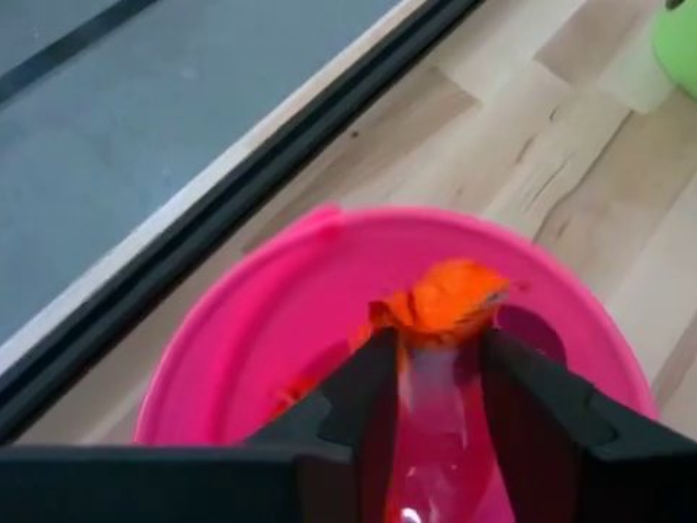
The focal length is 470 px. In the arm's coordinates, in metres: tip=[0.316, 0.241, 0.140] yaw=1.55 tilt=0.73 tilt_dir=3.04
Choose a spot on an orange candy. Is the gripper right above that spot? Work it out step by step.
Orange candy: pixel (440, 302)
Going straight down, the gripper lands at: (440, 347)
Gap right in the image ≈ -0.001 m
Gap up in the image ≈ 0.009 m
Image right, in the arm's axes = (cos(yaw), sin(yaw)) = (cos(1.55), sin(1.55)) = (0.021, 1.000)
Image up, in the arm's axes = (-sin(yaw), cos(yaw)) = (-1.000, 0.021)
Move = gap right × image right + gap up × image up = -0.001 × (0.021, 1.000) + 0.009 × (-1.000, 0.021) = (-0.009, -0.001) m
New position = tip + move = (0.316, 0.241) + (-0.009, -0.001) = (0.307, 0.240) m
Length of the move = √((-0.009)² + (-0.001)²) = 0.009 m
Lined up (within 0.02 m)? 0.009 < 0.02, so yes
